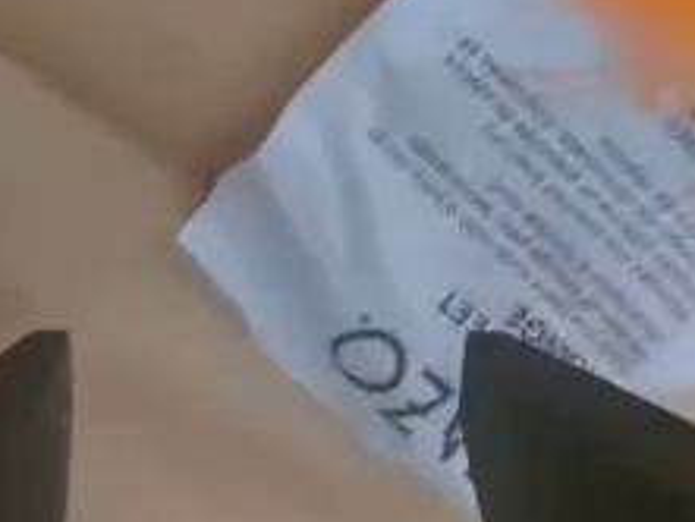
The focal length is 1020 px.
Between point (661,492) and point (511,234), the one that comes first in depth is point (661,492).
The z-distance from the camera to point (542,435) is 9.2 centimeters.
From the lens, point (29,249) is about 11.6 centimeters away.
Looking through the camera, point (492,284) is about 13.5 centimeters away.
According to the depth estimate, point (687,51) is 13.1 centimeters from the camera.
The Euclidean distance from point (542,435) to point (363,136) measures 4.5 centimeters.
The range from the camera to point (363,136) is 12.3 centimeters.
